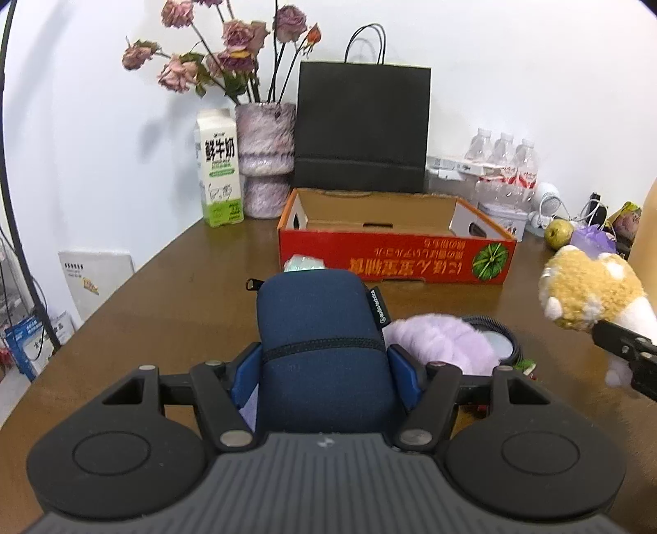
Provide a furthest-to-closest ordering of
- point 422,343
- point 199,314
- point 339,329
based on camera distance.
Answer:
point 199,314
point 422,343
point 339,329

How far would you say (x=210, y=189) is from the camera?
543mm

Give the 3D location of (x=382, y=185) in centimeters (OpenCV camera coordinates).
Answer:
(10.8, -17.1, 56.6)

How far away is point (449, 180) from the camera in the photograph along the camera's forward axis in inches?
21.75

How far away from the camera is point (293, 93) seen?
599 millimetres

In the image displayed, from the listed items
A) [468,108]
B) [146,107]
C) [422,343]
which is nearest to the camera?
[422,343]

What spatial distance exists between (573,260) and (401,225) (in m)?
0.43

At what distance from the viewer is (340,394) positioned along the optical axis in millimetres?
122

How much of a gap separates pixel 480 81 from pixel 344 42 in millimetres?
320

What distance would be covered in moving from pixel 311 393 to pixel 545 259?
1.889 feet

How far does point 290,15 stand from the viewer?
14.67 inches

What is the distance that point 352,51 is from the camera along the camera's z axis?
541 millimetres

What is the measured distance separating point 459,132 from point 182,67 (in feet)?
1.92

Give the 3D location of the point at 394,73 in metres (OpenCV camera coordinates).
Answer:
(0.126, -0.370, 0.468)

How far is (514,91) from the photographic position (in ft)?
1.73

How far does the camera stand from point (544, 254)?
1.679 feet

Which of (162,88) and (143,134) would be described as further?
(143,134)

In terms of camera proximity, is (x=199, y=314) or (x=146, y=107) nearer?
(x=199, y=314)

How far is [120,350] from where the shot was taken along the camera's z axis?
260mm

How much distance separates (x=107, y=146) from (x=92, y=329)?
68.1cm

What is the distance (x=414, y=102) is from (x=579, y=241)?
0.42 meters

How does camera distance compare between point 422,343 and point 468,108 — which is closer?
point 422,343

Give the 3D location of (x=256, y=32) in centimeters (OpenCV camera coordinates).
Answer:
(-11.5, -39.5, 37.7)
